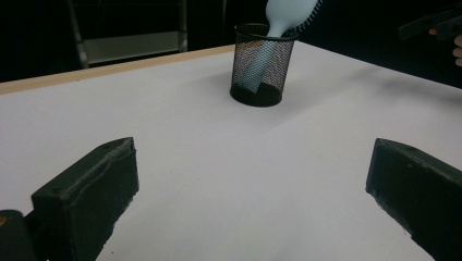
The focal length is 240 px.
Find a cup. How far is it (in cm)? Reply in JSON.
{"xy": [263, 65], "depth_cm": 31.5}
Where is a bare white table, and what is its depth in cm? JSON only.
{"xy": [207, 163], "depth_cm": 24.2}
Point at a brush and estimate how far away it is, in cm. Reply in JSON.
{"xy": [286, 16], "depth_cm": 32.1}
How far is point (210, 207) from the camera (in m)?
0.198
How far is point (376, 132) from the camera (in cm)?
33.0
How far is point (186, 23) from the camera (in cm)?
188.5
